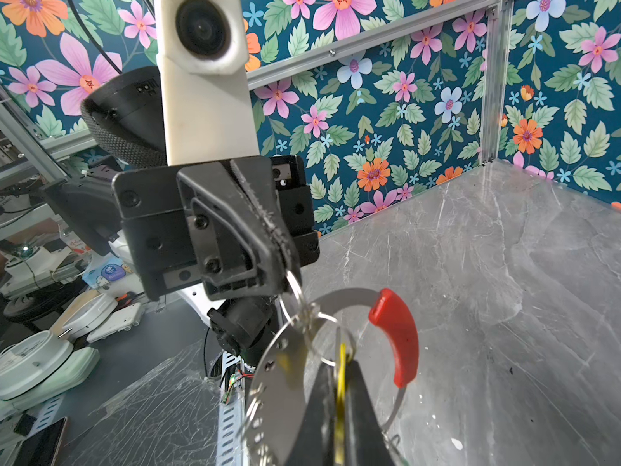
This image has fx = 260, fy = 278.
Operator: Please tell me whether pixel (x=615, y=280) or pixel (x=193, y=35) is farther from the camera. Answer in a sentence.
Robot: Of pixel (x=615, y=280) and pixel (x=193, y=35), the more remote from the camera is pixel (x=615, y=280).
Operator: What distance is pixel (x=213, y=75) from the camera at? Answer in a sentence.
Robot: From where the picture was taken, pixel (x=213, y=75) is about 5.1 inches away.
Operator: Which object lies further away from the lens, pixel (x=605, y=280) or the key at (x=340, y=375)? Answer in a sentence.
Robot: Depth comparison of pixel (x=605, y=280) and the key at (x=340, y=375): the farther is pixel (x=605, y=280).
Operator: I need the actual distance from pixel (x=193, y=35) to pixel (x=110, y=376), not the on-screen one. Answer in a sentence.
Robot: The 3D distance between pixel (x=193, y=35) and pixel (x=110, y=376) comes to 27.0 inches.
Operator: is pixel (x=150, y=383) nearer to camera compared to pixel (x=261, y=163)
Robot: no
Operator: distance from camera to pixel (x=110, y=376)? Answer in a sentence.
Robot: The range from the camera to pixel (x=110, y=376) is 23.2 inches.
